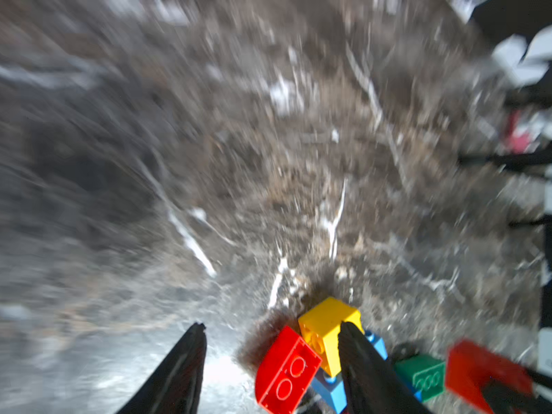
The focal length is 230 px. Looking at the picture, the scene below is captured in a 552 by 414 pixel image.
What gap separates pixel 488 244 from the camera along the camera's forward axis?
0.393m

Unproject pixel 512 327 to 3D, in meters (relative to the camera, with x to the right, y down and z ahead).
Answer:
(0.431, 0.206, 0.444)

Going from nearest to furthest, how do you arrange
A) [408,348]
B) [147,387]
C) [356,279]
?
[147,387] → [356,279] → [408,348]

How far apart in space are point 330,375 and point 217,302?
10.0cm

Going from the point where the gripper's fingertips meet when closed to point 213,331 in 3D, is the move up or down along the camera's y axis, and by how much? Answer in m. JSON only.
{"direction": "down", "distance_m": 0.033}

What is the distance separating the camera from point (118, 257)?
134 millimetres

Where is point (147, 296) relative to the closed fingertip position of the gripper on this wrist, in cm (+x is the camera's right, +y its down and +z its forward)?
(-7.6, 0.4, 4.6)

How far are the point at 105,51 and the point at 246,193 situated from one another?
4.56 inches

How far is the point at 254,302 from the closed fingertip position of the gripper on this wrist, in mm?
86

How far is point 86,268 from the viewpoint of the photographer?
0.126 meters

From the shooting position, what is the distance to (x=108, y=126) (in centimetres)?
13.0

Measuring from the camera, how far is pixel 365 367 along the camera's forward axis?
0.072 m

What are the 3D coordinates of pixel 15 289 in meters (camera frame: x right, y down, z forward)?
(-0.130, 0.039, 0.112)

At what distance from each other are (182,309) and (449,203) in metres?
0.357

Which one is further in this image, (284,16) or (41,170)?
(284,16)

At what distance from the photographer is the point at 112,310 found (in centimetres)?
13.3

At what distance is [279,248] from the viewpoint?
7.47 inches

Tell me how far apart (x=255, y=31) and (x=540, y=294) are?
2.463ft

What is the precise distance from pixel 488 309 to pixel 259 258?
0.436 meters

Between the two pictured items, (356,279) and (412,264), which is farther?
(412,264)

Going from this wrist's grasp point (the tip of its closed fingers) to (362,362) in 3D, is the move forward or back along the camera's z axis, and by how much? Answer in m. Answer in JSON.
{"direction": "back", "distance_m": 0.023}

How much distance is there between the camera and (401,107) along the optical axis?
0.273 metres

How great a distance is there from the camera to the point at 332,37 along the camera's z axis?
218 millimetres

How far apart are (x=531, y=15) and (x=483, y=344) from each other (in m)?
0.487

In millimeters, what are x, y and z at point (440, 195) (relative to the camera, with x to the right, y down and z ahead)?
(220, -14, 318)

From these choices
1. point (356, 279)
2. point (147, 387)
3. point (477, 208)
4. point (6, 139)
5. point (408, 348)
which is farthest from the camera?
point (477, 208)

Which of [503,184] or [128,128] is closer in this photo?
[128,128]
